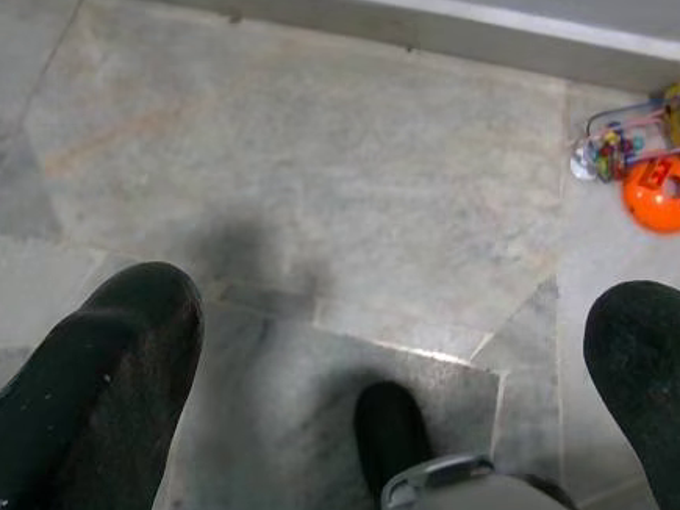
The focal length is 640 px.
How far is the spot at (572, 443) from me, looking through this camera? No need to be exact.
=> about 644 mm
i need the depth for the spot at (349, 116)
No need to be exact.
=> about 698 mm
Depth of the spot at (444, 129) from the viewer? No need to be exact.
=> about 691 mm
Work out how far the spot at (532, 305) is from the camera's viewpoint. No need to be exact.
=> about 665 mm
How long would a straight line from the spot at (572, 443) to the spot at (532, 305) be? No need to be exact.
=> about 144 mm
